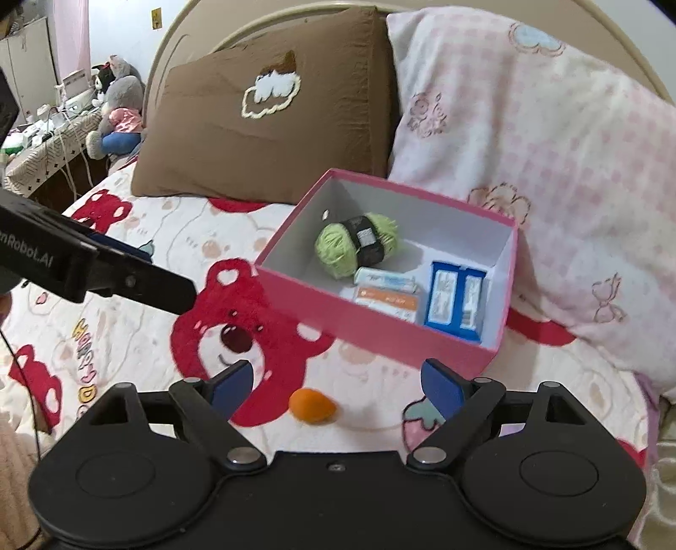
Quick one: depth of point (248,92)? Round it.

~49 cm

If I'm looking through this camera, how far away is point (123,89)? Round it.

~82 cm

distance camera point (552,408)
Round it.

~7 cm

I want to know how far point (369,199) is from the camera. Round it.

~46 cm

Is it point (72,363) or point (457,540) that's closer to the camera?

point (457,540)

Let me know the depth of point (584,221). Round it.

~31 cm

